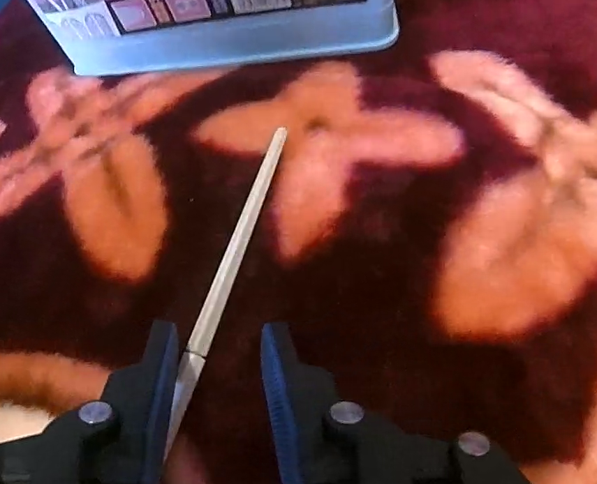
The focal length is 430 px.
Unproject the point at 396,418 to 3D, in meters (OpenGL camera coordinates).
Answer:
(0.029, -0.049, -0.112)

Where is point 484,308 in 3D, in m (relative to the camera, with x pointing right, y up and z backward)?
(0.058, -0.020, -0.122)

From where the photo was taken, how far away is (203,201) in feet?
0.504

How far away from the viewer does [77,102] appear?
0.199 meters

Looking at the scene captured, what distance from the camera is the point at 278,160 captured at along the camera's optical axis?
0.516 ft

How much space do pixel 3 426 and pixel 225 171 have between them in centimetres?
13.0

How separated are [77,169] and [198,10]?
0.093 metres

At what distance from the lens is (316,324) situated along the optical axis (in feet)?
0.418

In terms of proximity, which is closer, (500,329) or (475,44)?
(500,329)

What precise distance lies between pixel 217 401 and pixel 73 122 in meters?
0.160

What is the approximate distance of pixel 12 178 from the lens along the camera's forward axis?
0.583ft

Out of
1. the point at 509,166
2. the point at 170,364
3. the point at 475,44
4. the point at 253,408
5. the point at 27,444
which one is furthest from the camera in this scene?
the point at 475,44

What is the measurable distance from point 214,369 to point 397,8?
20.1cm

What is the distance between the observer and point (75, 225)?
0.157 m

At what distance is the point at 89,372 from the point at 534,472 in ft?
0.474

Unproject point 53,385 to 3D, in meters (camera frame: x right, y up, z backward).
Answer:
(-0.083, -0.052, -0.126)

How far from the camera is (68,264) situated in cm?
14.8

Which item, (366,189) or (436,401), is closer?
(436,401)

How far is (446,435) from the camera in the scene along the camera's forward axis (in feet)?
0.352

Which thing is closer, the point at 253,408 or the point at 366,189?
the point at 253,408

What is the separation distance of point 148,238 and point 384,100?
109 millimetres

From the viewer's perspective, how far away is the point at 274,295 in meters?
0.134

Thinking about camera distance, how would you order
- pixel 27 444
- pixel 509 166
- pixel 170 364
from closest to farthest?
pixel 27 444 < pixel 170 364 < pixel 509 166
